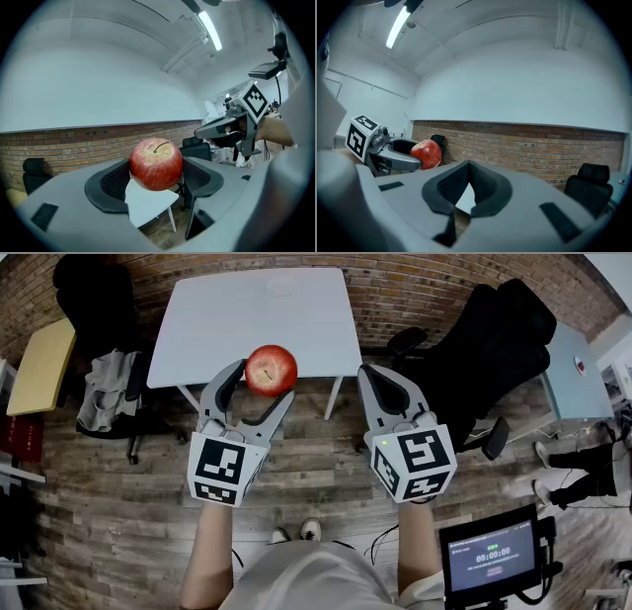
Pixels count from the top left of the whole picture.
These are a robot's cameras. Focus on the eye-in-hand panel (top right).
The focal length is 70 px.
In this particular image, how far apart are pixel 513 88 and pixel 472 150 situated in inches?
36.79

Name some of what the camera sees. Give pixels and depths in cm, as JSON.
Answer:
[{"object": "apple", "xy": [426, 154], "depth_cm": 14.5}]

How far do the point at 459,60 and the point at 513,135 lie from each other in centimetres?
173.7

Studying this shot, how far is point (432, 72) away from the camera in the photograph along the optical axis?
66.72 inches

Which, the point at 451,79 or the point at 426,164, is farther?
the point at 451,79

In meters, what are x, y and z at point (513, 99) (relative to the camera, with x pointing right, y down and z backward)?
(0.434, -0.290, -0.736)

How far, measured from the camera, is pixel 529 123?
658mm

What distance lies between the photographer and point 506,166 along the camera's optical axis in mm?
774

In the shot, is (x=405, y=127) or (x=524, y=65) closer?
(x=524, y=65)

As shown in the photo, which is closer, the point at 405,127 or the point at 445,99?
the point at 445,99

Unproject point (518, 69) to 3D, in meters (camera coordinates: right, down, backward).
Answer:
(0.580, -0.722, -0.739)

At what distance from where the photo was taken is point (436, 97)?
132.9cm

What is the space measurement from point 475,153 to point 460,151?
242mm

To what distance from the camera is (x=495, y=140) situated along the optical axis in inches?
35.19

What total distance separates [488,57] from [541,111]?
44.89 inches

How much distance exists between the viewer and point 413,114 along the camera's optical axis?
5.743 ft

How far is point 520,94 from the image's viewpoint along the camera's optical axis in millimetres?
707

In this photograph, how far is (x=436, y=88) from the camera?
4.569ft
